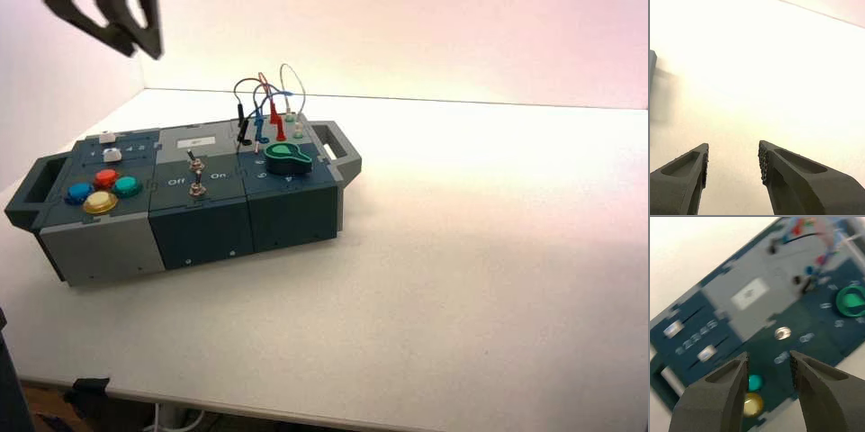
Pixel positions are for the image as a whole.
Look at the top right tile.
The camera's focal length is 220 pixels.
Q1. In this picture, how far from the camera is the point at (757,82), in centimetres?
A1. I'd estimate 49.0 cm.

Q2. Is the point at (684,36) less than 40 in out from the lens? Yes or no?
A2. yes

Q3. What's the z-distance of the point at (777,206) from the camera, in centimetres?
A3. Estimated at 11.3 cm.

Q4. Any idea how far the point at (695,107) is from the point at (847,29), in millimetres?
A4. It's about 426 mm.

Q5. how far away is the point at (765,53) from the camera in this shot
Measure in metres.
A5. Around 0.526 m.

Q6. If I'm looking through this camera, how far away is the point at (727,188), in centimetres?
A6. Roughly 39.1 cm from the viewpoint.

